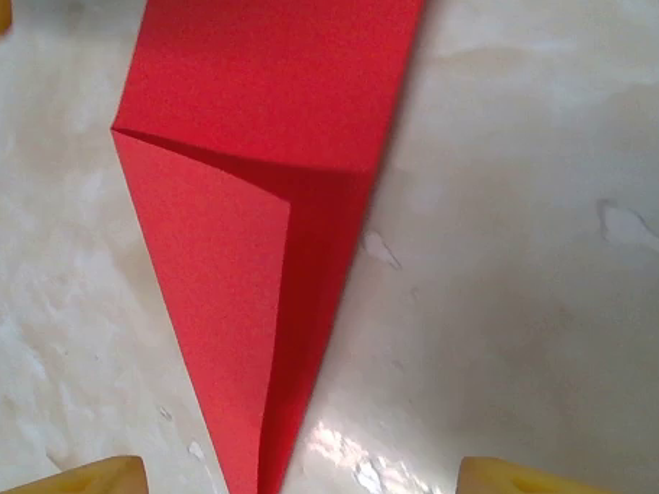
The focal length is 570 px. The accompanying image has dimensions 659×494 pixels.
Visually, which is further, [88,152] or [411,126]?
[88,152]

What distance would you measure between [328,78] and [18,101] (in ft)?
0.471

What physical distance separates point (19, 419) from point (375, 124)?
0.568 ft

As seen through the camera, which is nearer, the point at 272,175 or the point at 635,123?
the point at 635,123

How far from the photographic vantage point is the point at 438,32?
0.133m

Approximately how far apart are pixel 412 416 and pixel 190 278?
7.4 centimetres

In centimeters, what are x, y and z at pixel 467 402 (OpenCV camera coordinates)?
(3.0, 3.4, 12.4)

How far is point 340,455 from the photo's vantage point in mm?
138

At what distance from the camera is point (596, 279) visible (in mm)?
113

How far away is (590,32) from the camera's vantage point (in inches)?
4.59

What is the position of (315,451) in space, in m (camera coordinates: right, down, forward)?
(-0.004, 0.052, 0.141)

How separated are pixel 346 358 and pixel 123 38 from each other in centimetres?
13.1

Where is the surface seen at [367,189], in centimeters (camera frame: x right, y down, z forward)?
(0.9, -1.3, 13.5)

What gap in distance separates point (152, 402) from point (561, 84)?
0.460 feet

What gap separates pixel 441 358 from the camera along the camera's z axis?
12.7 centimetres

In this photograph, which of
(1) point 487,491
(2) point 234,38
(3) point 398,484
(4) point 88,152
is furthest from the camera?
(4) point 88,152

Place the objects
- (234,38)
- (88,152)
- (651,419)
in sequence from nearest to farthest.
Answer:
(651,419)
(234,38)
(88,152)

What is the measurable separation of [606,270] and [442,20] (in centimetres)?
6.6

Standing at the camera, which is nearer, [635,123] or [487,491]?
[487,491]

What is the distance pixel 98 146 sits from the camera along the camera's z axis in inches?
7.53

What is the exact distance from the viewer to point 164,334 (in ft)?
0.559

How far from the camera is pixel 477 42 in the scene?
0.420 feet

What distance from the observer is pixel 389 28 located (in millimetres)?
135
